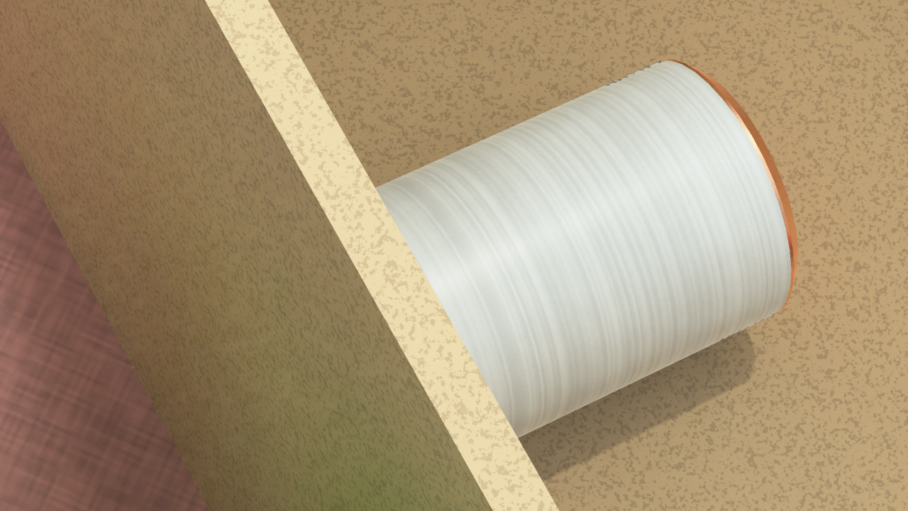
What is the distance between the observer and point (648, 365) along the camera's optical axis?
33.03 inches

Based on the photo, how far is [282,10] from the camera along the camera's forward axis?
0.910 metres

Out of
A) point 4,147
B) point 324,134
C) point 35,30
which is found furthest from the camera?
point 4,147

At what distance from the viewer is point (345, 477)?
718mm

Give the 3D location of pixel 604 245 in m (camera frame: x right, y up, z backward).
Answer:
(0.038, 0.002, -0.816)

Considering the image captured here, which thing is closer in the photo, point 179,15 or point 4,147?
point 179,15

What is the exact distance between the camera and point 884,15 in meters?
0.938

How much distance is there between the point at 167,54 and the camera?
0.707 m

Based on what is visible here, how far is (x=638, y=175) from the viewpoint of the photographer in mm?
824

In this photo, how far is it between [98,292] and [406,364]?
24.0 cm

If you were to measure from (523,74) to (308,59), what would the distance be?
0.199 feet

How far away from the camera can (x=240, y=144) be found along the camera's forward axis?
2.246ft

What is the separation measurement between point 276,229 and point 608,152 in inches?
6.34

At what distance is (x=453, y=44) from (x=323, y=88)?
0.040 metres

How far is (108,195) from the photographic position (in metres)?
0.810

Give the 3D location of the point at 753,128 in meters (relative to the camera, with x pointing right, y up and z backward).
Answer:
(0.077, 0.033, -0.836)

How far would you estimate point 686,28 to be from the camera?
36.49 inches

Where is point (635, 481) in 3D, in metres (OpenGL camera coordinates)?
(0.049, -0.060, -0.871)

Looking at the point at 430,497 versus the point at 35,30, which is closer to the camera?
the point at 430,497

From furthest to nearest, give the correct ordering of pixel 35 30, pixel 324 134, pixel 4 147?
pixel 4 147, pixel 35 30, pixel 324 134

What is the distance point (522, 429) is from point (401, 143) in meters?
0.107

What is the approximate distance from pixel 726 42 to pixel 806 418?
114mm
